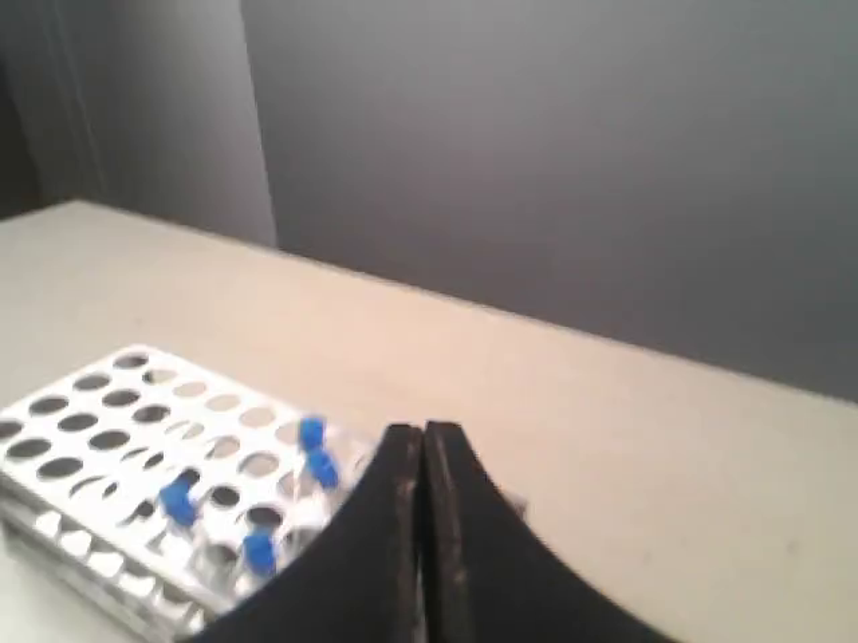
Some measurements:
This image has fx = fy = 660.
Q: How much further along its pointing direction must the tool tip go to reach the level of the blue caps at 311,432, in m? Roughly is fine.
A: 0.14 m.
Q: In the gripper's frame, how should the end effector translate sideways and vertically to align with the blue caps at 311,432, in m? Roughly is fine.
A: Left by 0.05 m, down by 0.08 m.
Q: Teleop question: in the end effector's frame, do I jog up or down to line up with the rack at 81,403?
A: Down.
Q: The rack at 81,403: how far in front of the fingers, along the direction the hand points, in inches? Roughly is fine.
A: 9 in.
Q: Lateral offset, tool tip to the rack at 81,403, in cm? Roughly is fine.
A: Left by 19 cm.
